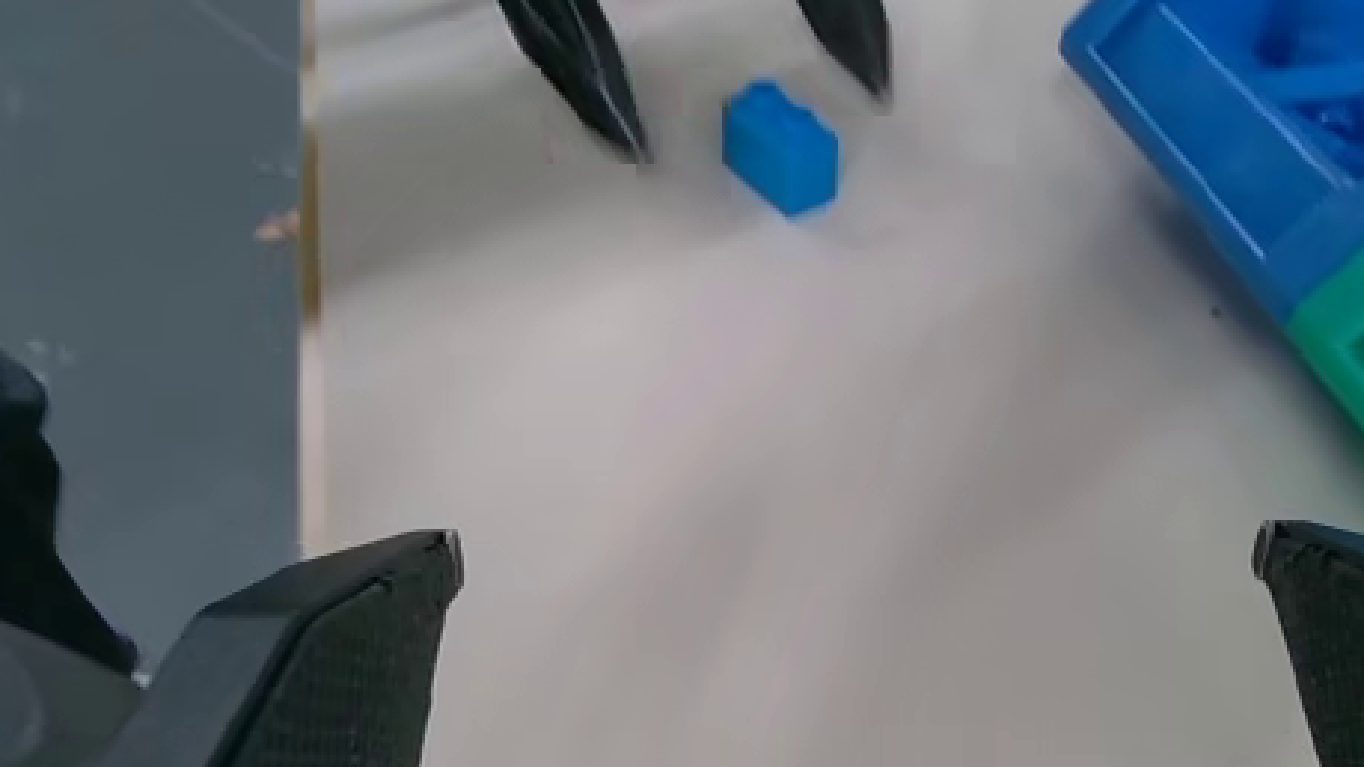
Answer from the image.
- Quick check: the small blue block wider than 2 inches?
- no
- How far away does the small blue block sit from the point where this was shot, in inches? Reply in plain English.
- The z-distance from the camera to the small blue block is 11.2 inches.
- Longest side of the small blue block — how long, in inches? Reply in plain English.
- The object referred to as the small blue block is roughly 1.3 inches long.
